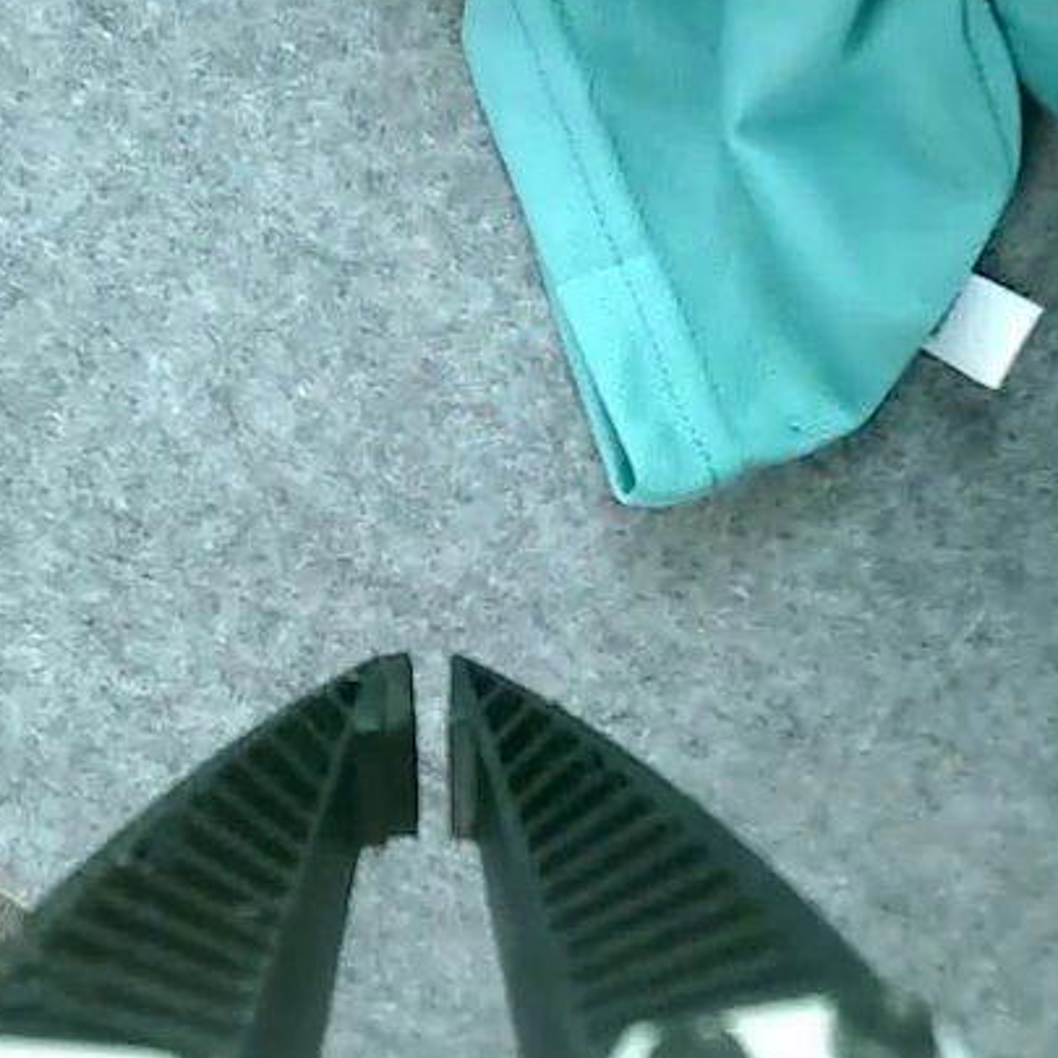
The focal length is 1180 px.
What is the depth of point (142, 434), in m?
0.221
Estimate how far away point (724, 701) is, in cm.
20.8
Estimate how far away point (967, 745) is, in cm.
20.1
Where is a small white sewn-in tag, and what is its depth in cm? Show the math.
Pixel: (980, 340)
Edges: (960, 369), (1007, 288)
Size in pixels = √((1007 − 960)² + (369 − 288)²) = 94 px
Actual size ≈ 1.3 cm
Depth = focal length × actual size / size in pixels = 1180 × 1.3 / 94 = 16.3 cm
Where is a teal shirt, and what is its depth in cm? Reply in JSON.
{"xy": [748, 66], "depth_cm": 17.0}
